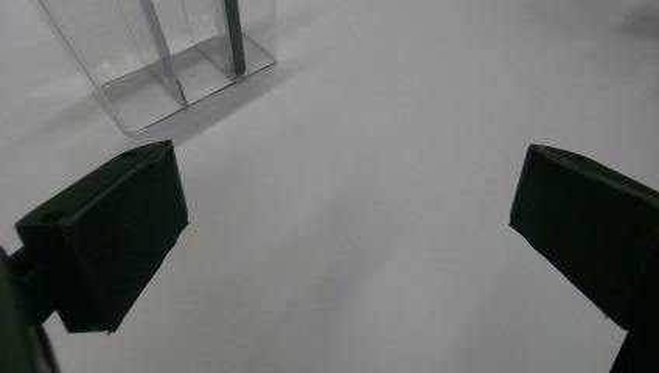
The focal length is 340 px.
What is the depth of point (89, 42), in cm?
17.7
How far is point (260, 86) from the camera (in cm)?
25.9
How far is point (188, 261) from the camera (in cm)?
18.1
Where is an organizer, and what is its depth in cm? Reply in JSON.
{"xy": [163, 52], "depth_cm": 20.0}
